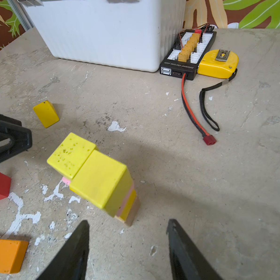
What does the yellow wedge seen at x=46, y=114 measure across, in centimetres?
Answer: 3.4
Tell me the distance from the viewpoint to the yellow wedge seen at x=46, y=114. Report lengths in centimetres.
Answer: 29.4
